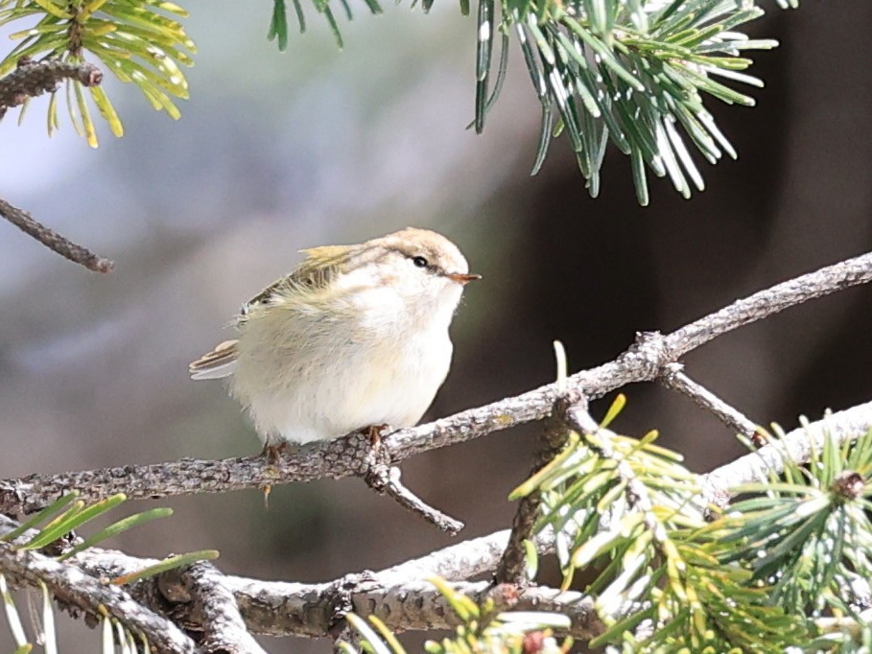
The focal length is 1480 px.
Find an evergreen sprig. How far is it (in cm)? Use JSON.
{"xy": [656, 552], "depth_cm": 28.8}
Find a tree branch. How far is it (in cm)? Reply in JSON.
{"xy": [531, 504], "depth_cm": 30.0}
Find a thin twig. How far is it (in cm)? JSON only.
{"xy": [22, 220], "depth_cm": 35.5}
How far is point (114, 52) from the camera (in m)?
0.400
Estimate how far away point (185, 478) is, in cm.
40.6
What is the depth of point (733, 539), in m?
0.291
